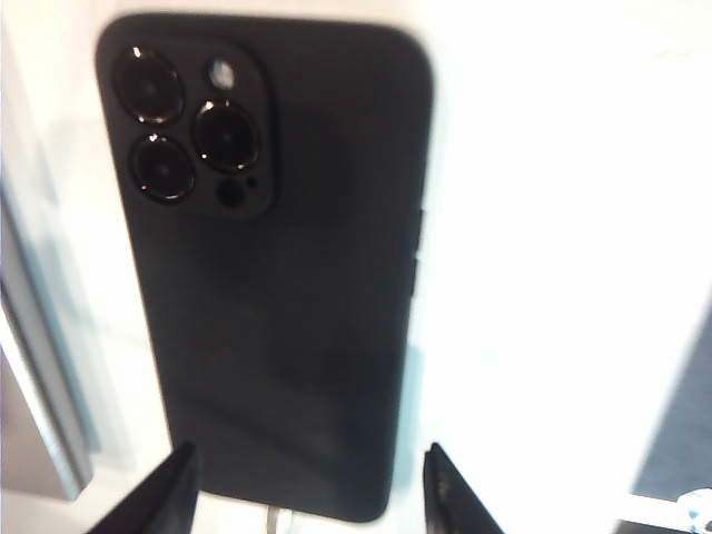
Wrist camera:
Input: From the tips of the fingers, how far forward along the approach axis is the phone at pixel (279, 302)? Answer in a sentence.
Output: For the fingertips to be even with the phone at pixel (279, 302), the arm must advance 4.8 centimeters.
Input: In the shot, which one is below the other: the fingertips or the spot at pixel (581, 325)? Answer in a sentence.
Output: In the shot, the fingertips are below the spot at pixel (581, 325).
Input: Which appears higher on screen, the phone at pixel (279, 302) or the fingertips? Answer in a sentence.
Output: In the photo, the phone at pixel (279, 302) appears higher than the fingertips.
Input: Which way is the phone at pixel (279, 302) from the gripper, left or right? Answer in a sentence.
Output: Aligning the TCP with the phone at pixel (279, 302) requires a shift to the left.
